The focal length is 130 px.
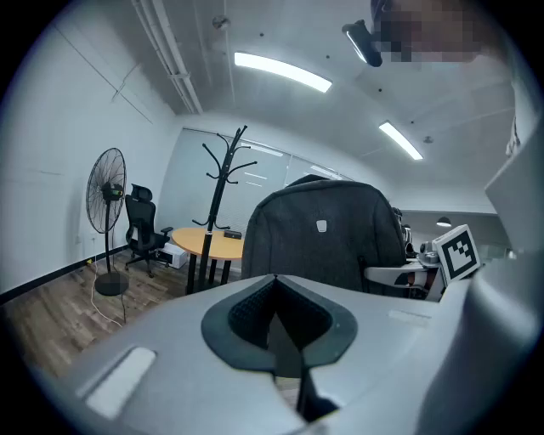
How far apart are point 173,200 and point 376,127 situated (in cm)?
401.8

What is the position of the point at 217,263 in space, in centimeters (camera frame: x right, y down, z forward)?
(-97.5, 83.7, 204.6)

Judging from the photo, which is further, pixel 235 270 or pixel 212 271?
pixel 235 270

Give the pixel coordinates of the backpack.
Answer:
(323, 239)

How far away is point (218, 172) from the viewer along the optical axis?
194.6cm

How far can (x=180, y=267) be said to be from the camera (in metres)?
1.65

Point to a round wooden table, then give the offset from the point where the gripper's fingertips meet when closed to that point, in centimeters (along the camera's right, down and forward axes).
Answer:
(225, 248), offset (-47.0, 26.5, 106.9)

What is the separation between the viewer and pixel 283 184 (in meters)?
2.16

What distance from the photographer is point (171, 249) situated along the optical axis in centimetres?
163.0

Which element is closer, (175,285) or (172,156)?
(175,285)

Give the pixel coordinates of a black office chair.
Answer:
(139, 229)

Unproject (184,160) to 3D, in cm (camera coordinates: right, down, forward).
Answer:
(-151.2, -94.5, 181.4)

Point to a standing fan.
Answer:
(107, 204)

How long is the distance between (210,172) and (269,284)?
87.93 inches

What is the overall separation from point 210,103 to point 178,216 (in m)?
2.14

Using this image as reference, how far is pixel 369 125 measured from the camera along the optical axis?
73.42 inches

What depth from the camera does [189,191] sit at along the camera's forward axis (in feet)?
6.18

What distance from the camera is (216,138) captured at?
188.6 centimetres

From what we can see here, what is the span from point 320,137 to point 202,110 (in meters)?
2.25

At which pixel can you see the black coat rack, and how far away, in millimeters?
(223, 182), 768 millimeters

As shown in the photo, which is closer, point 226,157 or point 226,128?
point 226,157

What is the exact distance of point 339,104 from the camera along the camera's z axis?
1726 mm
